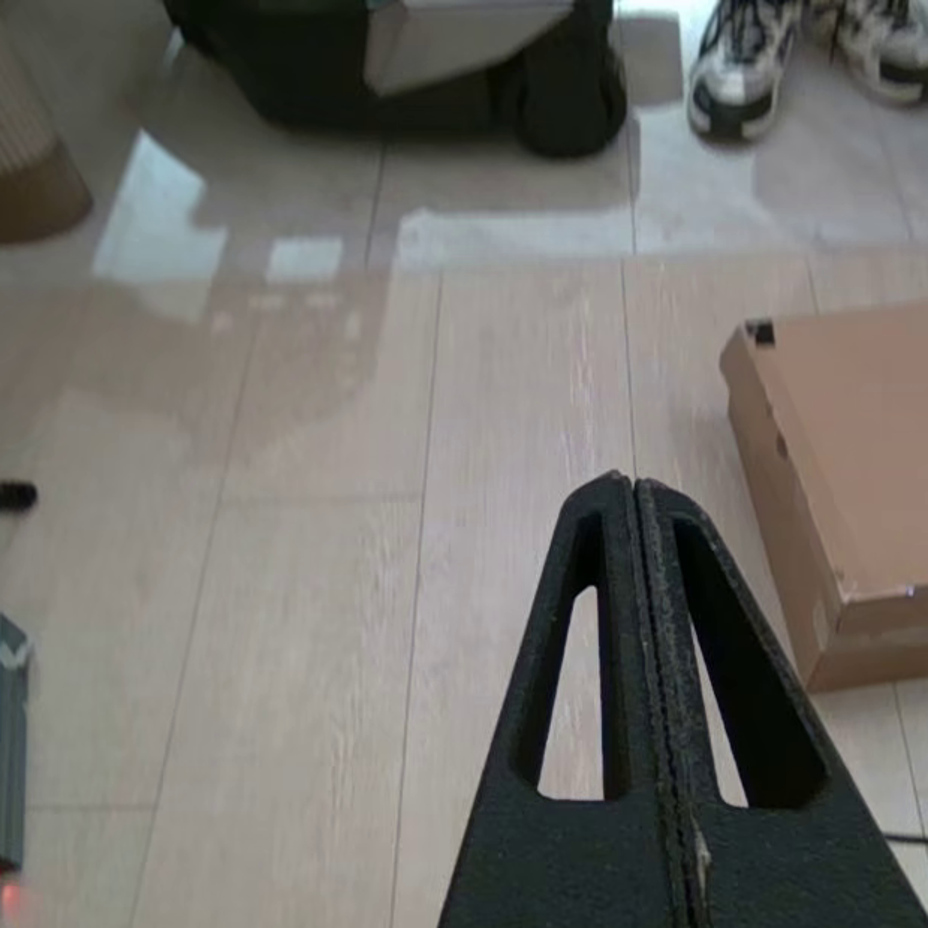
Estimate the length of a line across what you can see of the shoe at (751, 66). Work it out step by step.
Physical size ≈ 10.5 cm
Opposite edges: (699, 52), (781, 75)
Apparent size = √((781 - 699)² + (75 - 52)²) = 85 px
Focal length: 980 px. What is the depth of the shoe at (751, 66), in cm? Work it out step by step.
Distance = focal length × physical size / apparent size = 980 × 10.5 / 85 = 121.1 cm
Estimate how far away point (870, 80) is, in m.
1.20
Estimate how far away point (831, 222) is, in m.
1.10
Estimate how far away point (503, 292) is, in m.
1.07
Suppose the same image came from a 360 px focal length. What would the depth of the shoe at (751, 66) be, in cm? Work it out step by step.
Distance = focal length × physical size / apparent size = 360 × 10.5 / 85 = 44.5 cm
